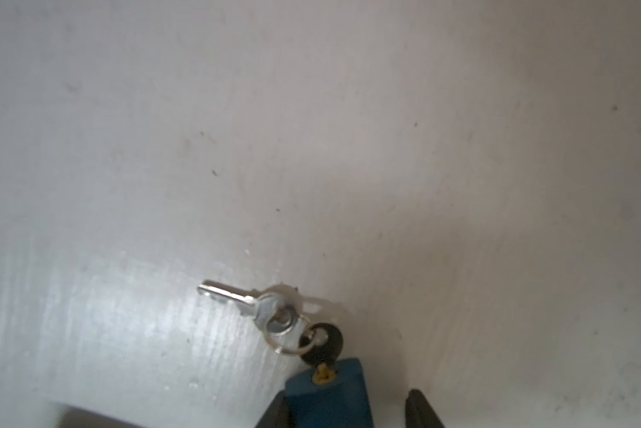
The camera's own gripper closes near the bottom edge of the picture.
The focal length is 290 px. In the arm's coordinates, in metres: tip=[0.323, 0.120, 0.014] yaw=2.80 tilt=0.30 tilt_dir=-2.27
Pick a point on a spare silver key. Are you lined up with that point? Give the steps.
Spare silver key: at (237, 300)
Spot straight below the gripper: (348, 406)
Gap right in the picture ≈ -0.034 m
Gap up in the picture ≈ 0.035 m
Picture right, in the arm's axes = (cos(yaw), sin(yaw)) = (cos(2.80), sin(2.80)) = (-0.942, 0.335)
Picture up, in the arm's axes = (-sin(yaw), cos(yaw)) = (-0.335, -0.942)
Move = gap right × picture right + gap up × picture up = -0.034 × (-0.942, 0.335) + 0.035 × (-0.335, -0.942) = (0.020, -0.044) m
Goal = tip + move = (0.323, 0.120) + (0.020, -0.044) = (0.343, 0.076) m
Distance to move = √(0.020² + (-0.044)²) = 0.048 m
Lined up (within 0.02 m)? 0.048 ≥ 0.02, so no
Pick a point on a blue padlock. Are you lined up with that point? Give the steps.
Blue padlock: at (333, 421)
Spot straight below the gripper: (348, 406)
Gap right in the picture ≈ -0.005 m
Gap up in the picture ≈ 0.002 m
Picture right, in the arm's axes = (cos(yaw), sin(yaw)) = (cos(2.80), sin(2.80)) = (-0.942, 0.335)
Picture up, in the arm's axes = (-sin(yaw), cos(yaw)) = (-0.335, -0.942)
Move = gap right × picture right + gap up × picture up = -0.005 × (-0.942, 0.335) + 0.002 × (-0.335, -0.942) = (0.004, -0.004) m
Goal = tip + move = (0.323, 0.120) + (0.004, -0.004) = (0.327, 0.116) m
Distance to move = √(0.004² + (-0.004)²) = 0.006 m
Lined up (within 0.02 m)? 0.006 < 0.02, so yes
